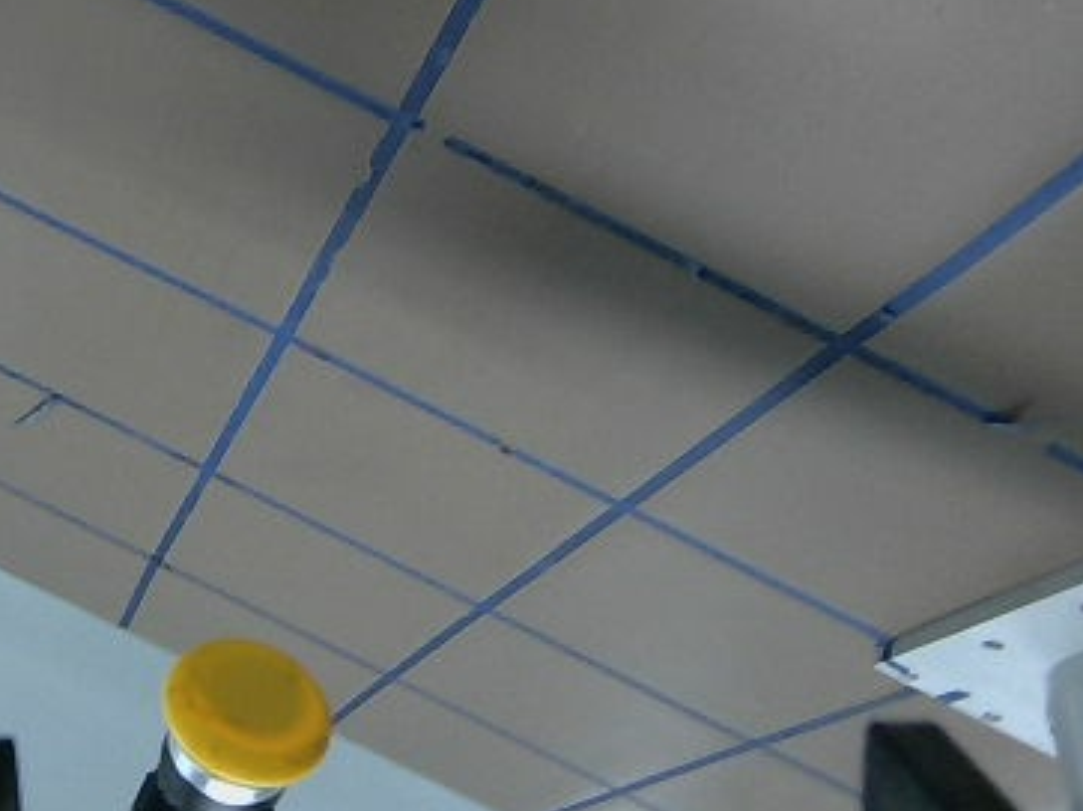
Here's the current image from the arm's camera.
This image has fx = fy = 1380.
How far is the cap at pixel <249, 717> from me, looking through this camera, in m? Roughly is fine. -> roughly 0.39 metres
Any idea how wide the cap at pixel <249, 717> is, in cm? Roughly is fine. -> roughly 5 centimetres
